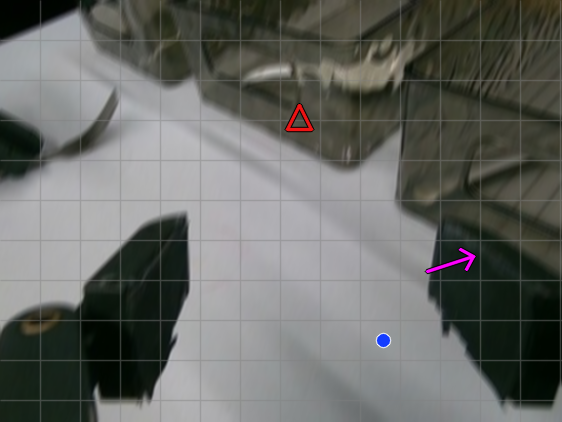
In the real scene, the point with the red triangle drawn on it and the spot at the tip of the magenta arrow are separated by 6.1 inches, point to point.
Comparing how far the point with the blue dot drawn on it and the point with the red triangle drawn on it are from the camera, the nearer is the point with the blue dot drawn on it.
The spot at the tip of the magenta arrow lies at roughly 3.2 inches from the camera.
